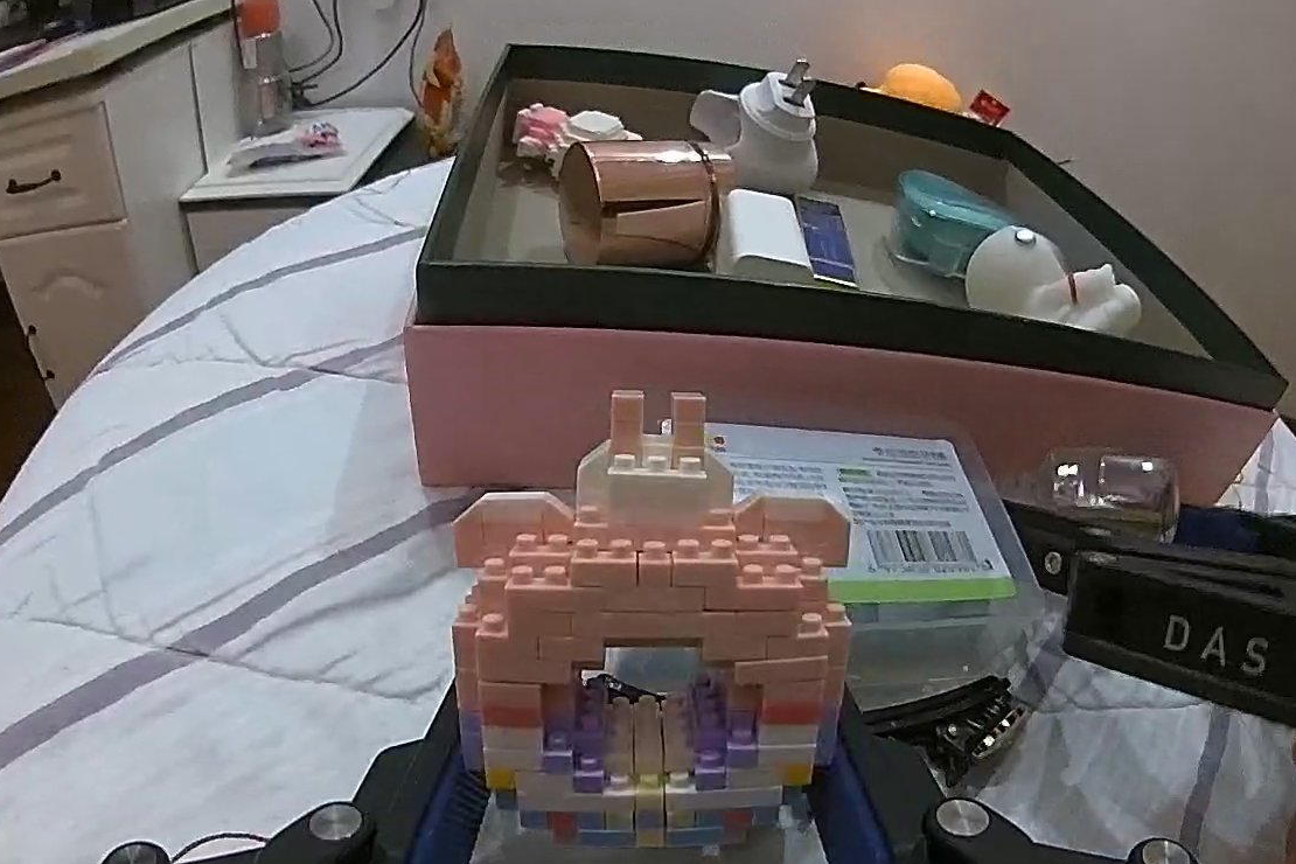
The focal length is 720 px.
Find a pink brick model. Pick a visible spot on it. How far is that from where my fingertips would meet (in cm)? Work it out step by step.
Where the fingertips would meet: pixel (638, 684), depth: about 13.1 cm
Pink brick model: pixel (654, 557), depth: about 8.4 cm
Ahead = object depth - fingertip depth = 8.4 - 13.1 = -4.7 cm
Right of the fingertips: about 0.2 cm
Down from the fingertips: about -2.8 cm
Distance = sqrt(ahead^2 + right^2 + down^2) = sqrt((-4.7)^2 + 0.2^2 + (-2.8)^2) = 5.5 cm
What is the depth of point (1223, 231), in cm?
129.9
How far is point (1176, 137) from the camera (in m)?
1.15
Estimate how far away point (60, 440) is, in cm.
16.4
